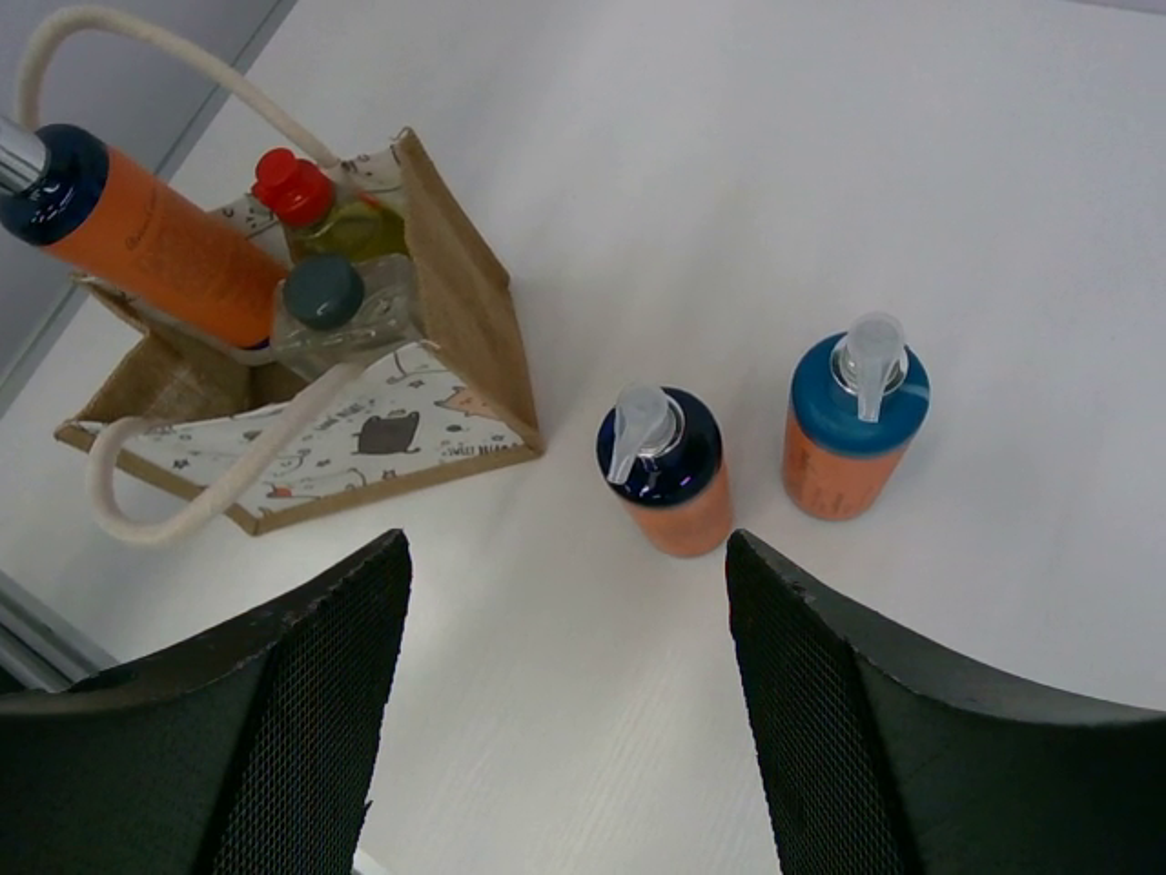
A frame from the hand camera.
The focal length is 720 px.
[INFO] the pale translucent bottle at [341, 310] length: 0.072 m.
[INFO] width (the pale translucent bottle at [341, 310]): 0.046 m.
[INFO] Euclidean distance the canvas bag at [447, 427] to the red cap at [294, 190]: 0.162 m.
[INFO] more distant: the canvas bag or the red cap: The canvas bag.
